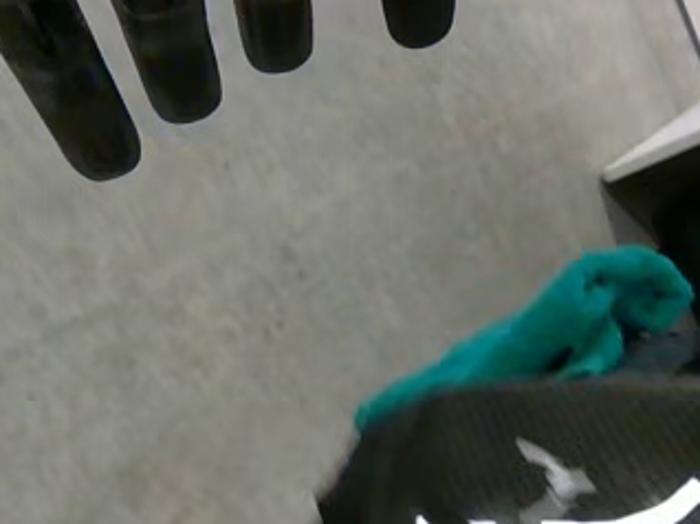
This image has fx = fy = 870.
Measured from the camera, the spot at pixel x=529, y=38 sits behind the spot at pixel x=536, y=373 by 114.2 centimeters.
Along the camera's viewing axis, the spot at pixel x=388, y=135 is 120.0 centimeters out.
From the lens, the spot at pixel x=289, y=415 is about 89.5 centimeters away.
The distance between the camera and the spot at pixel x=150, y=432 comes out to 77.0 centimeters.
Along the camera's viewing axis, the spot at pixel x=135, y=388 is 77.5 centimeters out.
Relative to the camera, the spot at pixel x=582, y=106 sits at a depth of 175.1 centimeters.
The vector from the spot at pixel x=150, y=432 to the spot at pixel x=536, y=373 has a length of 39.2 centimeters.
